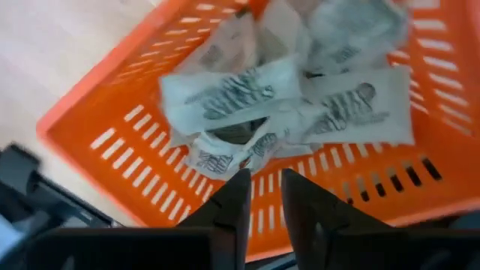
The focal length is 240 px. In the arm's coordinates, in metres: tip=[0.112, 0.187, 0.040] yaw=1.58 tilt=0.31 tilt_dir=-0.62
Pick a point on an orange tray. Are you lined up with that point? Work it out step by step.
Orange tray: pixel (409, 184)
Going straight down, the gripper lands at: (269, 151)
Gap right in the image ≈ 0.059 m
Gap up in the image ≈ 0.004 m
Image right, in the arm's axes = (cos(yaw), sin(yaw)) = (cos(1.58), sin(1.58)) = (-0.009, 1.000)
Image up, in the arm's axes = (-sin(yaw), cos(yaw)) = (-1.000, -0.009)
Move = gap right · image right + gap up · image up = 0.059 · (-0.009, 1.000) + 0.004 · (-1.000, -0.009) = (-0.005, 0.059) m
Target = tip + move = (0.112, 0.187) + (-0.005, 0.059) = (0.107, 0.246) m
Length of the move = √((-0.005)² + 0.059²) = 0.059 m
Lined up (within 0.02 m)? 0.059 ≥ 0.02, so no
